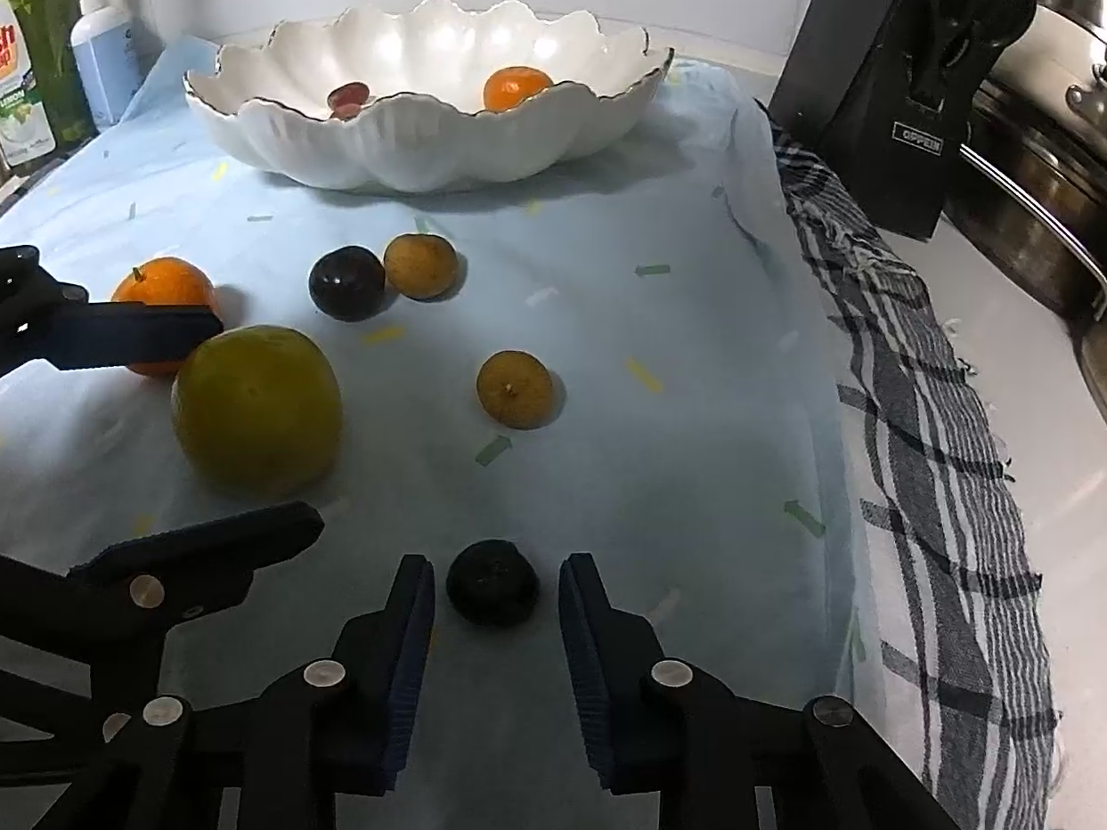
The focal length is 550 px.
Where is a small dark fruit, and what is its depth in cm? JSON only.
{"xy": [492, 581], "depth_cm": 12.1}
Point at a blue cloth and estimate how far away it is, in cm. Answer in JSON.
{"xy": [666, 344], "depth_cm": 18.0}
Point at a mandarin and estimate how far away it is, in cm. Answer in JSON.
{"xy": [516, 87], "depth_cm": 27.2}
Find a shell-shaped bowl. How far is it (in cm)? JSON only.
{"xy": [429, 152], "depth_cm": 19.9}
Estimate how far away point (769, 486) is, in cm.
14.3
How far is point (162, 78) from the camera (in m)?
0.365
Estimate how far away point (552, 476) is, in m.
0.150
